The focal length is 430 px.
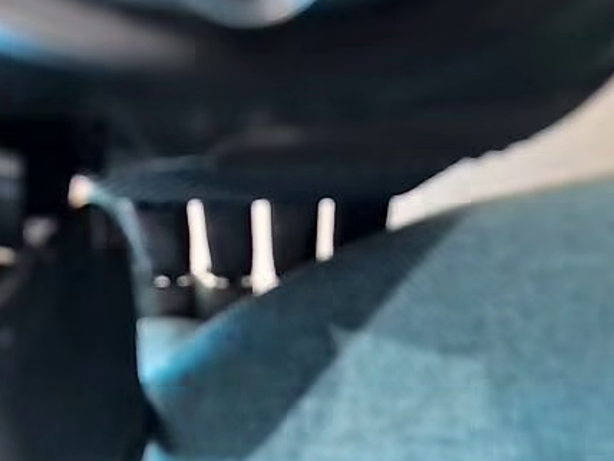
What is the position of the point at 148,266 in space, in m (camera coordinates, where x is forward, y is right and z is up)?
(0.129, -0.048, -0.011)

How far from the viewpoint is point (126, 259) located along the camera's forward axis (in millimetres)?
72

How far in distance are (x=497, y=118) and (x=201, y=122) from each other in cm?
4.2

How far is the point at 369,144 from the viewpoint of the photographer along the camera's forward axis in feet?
0.22

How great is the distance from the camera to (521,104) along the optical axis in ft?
0.21

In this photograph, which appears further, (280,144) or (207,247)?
(207,247)

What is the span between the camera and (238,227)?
4.88 inches

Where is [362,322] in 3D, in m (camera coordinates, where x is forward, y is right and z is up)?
(0.085, 0.011, -0.018)

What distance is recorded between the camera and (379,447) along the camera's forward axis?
7.3cm

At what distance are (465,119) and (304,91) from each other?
0.02m

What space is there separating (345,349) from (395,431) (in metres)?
0.02

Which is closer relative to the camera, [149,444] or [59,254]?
[59,254]

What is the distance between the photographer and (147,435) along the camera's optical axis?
84mm

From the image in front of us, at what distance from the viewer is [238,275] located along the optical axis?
13.3 cm

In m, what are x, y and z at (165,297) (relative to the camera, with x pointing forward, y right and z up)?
(0.132, -0.044, -0.021)

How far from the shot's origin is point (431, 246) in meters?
0.09

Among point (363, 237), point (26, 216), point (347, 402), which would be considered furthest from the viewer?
point (363, 237)

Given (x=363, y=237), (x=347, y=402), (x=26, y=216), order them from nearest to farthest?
1. (x=26, y=216)
2. (x=347, y=402)
3. (x=363, y=237)

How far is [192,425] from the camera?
0.09 m

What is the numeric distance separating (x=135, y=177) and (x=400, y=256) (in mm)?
53

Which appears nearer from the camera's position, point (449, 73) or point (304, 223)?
point (449, 73)

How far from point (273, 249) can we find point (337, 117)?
58mm
